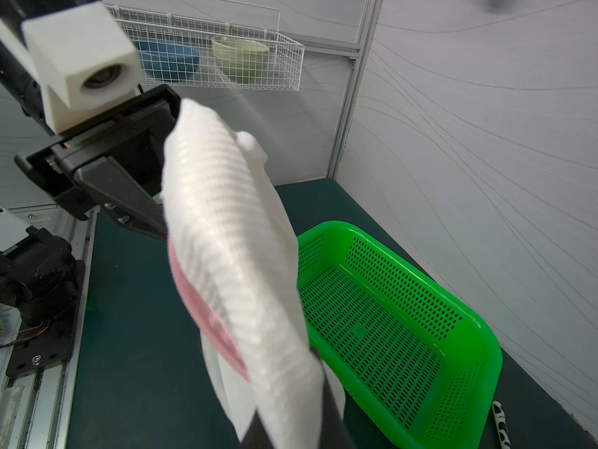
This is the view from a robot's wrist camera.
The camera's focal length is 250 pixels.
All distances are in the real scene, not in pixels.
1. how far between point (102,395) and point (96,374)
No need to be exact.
about 4 centimetres
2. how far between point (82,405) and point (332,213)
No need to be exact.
about 68 centimetres
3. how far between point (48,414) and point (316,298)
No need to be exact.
about 45 centimetres
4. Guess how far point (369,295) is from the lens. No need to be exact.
about 58 centimetres
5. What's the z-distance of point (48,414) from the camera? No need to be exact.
about 34 centimetres
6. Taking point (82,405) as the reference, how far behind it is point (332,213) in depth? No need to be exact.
about 47 centimetres
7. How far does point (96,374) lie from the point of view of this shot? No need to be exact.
about 38 centimetres
